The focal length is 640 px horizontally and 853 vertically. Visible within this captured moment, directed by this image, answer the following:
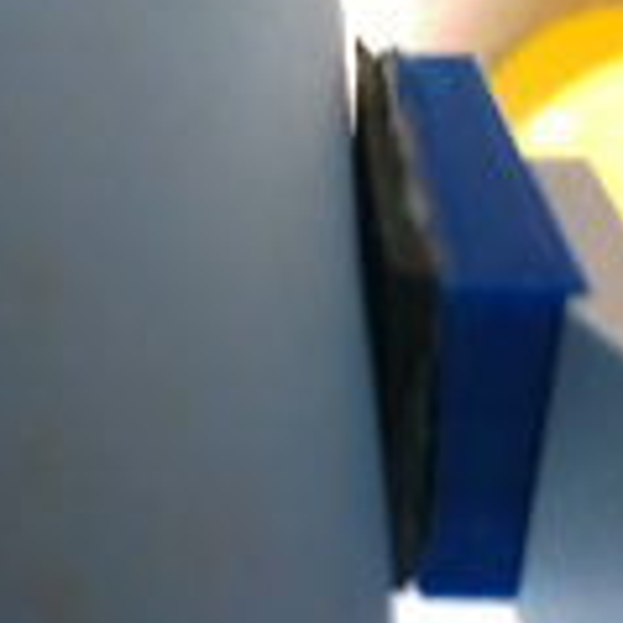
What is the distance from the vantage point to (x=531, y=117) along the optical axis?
0.670 feet

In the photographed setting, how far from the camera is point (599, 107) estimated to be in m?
0.20

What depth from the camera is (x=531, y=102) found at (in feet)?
0.66

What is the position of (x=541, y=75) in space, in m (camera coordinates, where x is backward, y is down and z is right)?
(-0.199, -0.054, 0.071)

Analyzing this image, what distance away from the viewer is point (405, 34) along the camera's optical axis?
0.623ft

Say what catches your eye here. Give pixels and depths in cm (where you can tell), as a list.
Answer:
- blue cup (164, 311)
- yellow bowl (588, 86): 19.9 cm

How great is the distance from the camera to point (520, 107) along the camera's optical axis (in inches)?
8.00

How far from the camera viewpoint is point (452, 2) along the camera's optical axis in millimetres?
187

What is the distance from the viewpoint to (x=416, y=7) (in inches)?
7.34

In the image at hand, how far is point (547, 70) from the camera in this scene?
0.20 metres
